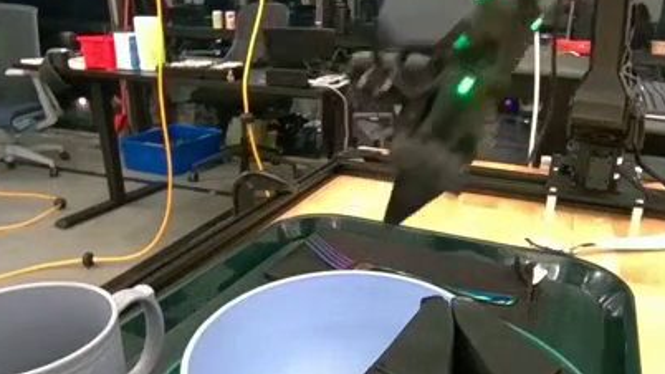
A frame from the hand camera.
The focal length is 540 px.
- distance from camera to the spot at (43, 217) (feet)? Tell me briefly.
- 8.5 ft from the camera.
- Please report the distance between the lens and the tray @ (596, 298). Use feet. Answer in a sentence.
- I'd say 1.5 ft.
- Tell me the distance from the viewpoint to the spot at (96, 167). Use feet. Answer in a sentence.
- The depth is 10.7 ft.
